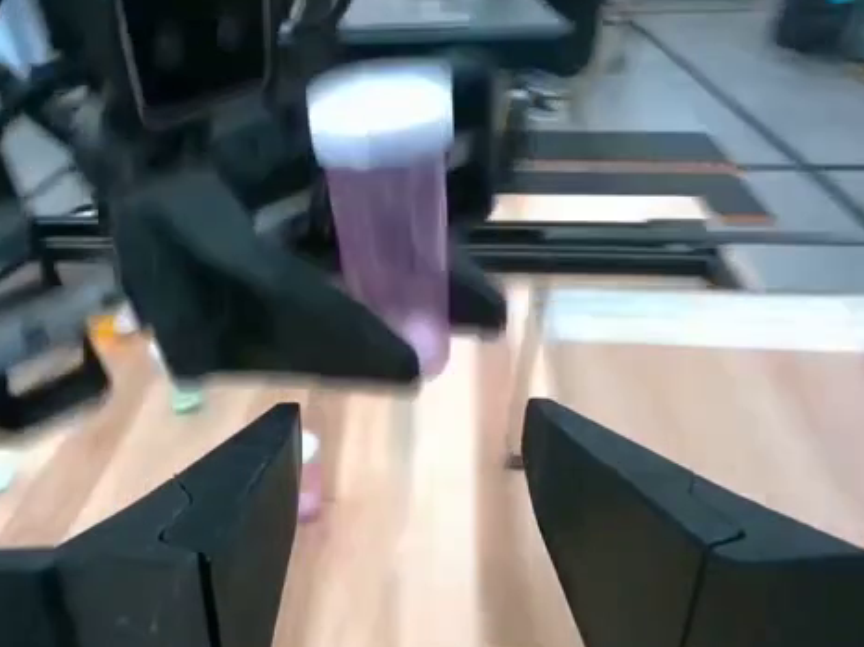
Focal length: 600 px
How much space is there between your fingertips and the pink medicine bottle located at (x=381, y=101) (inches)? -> 2.3 inches
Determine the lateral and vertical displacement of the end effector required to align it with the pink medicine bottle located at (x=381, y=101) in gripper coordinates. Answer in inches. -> left 0.3 inches, then up 2.2 inches
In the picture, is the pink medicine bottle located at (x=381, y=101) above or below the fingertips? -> above
